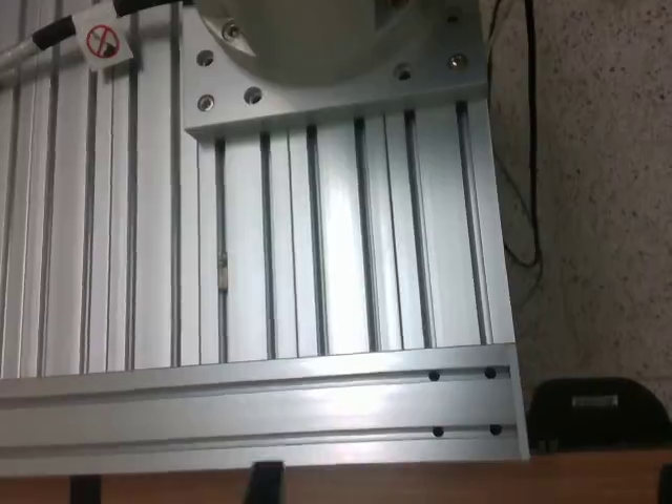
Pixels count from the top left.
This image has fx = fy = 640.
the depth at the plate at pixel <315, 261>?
About 37.1 cm.
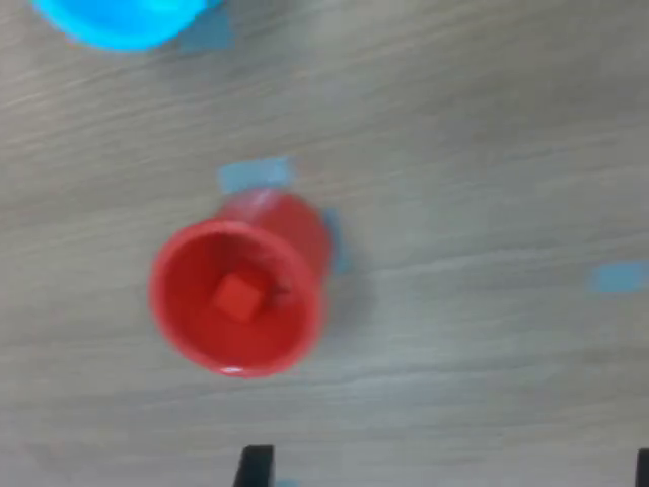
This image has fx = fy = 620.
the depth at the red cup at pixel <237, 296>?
About 37.2 cm.
